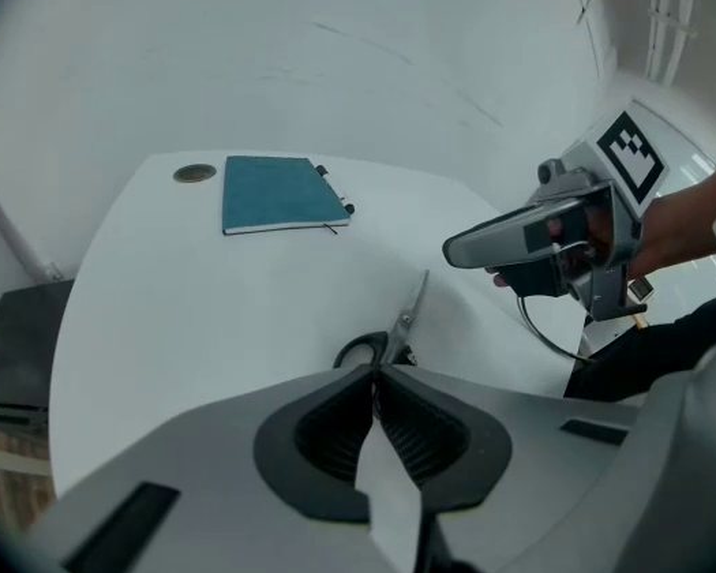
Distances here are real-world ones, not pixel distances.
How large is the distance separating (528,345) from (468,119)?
96.1 centimetres

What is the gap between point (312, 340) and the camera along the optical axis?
156 millimetres

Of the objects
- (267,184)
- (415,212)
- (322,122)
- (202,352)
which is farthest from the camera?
(322,122)

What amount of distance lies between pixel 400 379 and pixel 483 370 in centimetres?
13.1

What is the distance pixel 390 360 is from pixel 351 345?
3.3cm

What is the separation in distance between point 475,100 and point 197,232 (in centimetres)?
106.1

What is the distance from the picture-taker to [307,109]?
17.93 inches

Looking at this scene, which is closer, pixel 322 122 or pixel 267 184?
pixel 267 184

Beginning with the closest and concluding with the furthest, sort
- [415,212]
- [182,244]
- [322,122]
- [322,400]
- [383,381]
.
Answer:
[322,400]
[383,381]
[182,244]
[415,212]
[322,122]

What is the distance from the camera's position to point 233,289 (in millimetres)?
162

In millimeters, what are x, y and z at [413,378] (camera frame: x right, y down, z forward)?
(27, 46, 96)

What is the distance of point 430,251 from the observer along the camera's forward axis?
0.914 ft

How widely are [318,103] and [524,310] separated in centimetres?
69.7

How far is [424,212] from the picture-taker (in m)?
0.368

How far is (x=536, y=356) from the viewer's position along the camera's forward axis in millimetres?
200

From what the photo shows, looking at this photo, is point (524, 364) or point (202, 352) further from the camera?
point (524, 364)

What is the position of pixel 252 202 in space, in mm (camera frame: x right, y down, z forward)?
(-130, -100, 226)

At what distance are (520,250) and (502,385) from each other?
0.135 meters

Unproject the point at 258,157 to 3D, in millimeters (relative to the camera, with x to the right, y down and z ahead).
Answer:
(-183, -226, 310)

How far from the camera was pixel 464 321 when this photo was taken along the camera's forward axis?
209 mm

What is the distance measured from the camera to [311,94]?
0.426m

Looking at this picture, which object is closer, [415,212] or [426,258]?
[426,258]

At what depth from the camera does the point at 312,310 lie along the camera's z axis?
173 mm
